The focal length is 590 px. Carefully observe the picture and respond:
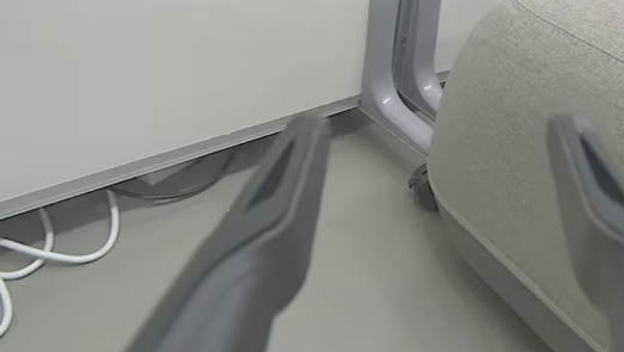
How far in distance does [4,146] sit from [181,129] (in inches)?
6.43

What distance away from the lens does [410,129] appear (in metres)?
0.768

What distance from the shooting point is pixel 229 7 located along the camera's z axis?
634mm

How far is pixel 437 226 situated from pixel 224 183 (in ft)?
0.892

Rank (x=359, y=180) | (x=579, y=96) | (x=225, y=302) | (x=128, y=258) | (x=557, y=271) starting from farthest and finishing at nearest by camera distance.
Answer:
(x=359, y=180) → (x=128, y=258) → (x=557, y=271) → (x=579, y=96) → (x=225, y=302)

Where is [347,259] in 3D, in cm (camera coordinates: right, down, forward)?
(4.2, 9.4, 68.8)

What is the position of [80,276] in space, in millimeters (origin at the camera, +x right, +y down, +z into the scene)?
(-226, 97, 676)

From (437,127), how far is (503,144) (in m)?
0.106

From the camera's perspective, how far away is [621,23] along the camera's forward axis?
0.404 m

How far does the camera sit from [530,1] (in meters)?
0.470

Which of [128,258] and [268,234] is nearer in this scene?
[268,234]

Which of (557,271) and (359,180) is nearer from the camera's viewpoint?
(557,271)

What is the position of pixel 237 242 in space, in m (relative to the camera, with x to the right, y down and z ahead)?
(-0.009, 0.009, 0.085)

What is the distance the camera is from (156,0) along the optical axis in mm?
594

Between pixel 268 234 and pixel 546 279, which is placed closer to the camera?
pixel 268 234

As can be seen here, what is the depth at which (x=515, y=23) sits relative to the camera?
1.530 ft

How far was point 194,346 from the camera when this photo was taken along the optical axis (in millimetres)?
73

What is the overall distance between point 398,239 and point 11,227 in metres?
0.415

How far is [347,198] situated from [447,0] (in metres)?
0.315

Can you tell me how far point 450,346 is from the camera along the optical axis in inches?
23.44

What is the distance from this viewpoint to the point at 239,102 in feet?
2.352

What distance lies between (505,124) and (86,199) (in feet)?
1.657

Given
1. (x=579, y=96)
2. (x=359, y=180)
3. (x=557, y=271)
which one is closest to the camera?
(x=579, y=96)
